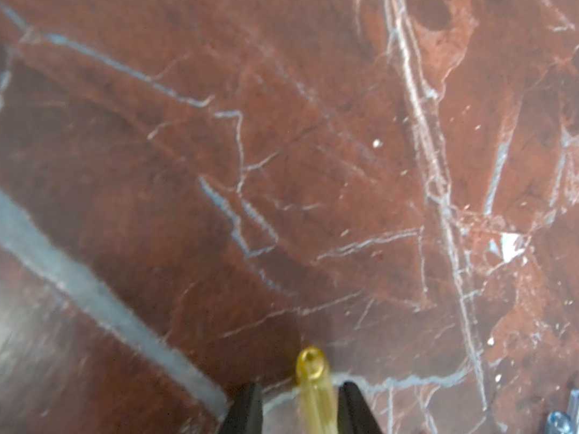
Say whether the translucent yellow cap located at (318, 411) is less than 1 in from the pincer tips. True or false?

true

